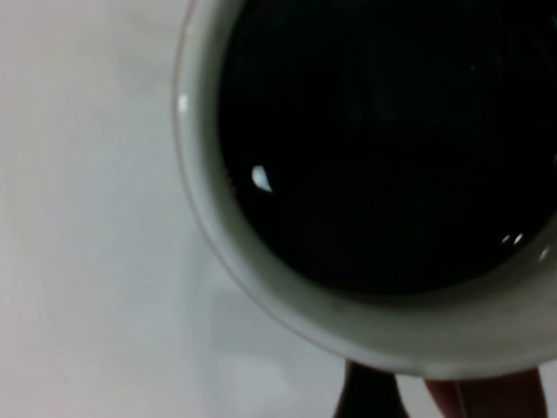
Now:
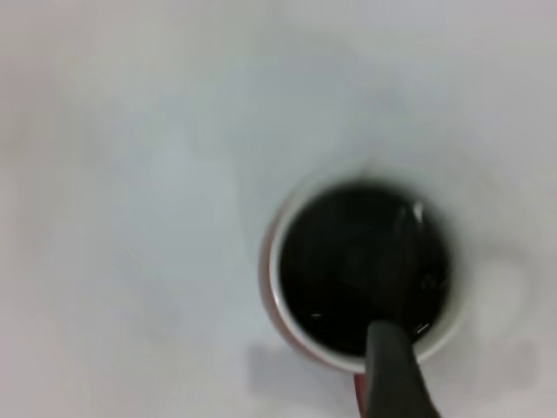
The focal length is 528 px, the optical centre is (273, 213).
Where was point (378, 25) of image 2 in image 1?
out of view
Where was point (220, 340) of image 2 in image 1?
out of view
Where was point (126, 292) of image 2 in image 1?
out of view
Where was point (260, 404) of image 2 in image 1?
out of view
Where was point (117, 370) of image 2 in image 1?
out of view
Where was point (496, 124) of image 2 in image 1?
out of view
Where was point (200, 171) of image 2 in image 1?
out of view
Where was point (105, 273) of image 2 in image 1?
out of view
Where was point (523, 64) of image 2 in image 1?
out of view
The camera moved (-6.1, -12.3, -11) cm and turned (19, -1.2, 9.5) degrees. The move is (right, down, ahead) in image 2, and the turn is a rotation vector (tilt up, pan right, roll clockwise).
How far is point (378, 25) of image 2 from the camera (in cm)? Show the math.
Match in image 1: out of view, so can't triangulate
Depth: about 30.8 cm
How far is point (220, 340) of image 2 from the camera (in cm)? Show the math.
Match in image 1: out of view, so can't triangulate
Depth: about 30.6 cm
